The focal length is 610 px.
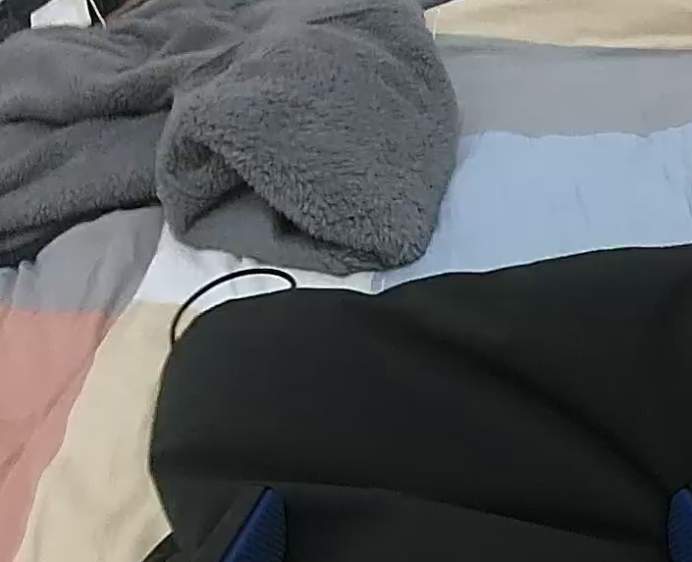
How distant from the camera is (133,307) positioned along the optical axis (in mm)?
371

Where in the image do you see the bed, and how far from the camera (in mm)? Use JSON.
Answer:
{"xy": [20, 414], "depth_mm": 329}

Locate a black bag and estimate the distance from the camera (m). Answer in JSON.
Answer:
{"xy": [16, 10], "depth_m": 1.119}

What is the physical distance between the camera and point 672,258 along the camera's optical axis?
0.377 ft

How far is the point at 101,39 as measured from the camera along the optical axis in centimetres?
58.2

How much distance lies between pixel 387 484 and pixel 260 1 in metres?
0.67

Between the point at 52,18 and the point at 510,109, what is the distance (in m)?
1.05

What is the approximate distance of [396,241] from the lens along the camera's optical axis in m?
0.34

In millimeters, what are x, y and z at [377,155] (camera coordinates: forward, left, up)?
(361, -17, 76)

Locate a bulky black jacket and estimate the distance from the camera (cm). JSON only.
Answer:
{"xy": [677, 394], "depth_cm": 10.1}

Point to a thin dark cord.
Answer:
(244, 273)

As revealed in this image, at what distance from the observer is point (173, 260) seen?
1.300 ft

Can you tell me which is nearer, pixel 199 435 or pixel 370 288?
pixel 199 435

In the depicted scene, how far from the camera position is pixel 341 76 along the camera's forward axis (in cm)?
37.9

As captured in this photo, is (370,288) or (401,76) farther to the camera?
(401,76)

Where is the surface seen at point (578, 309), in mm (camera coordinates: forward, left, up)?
(114, -46, -5)

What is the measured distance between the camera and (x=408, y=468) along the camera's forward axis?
11.2cm

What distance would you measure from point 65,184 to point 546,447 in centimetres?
46.2

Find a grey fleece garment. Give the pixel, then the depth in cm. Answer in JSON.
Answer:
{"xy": [245, 120], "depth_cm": 34.9}

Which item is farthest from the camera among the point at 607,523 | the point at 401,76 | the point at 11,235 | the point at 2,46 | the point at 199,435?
the point at 2,46

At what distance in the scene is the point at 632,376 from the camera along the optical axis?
105mm

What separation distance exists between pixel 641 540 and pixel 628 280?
0.176ft
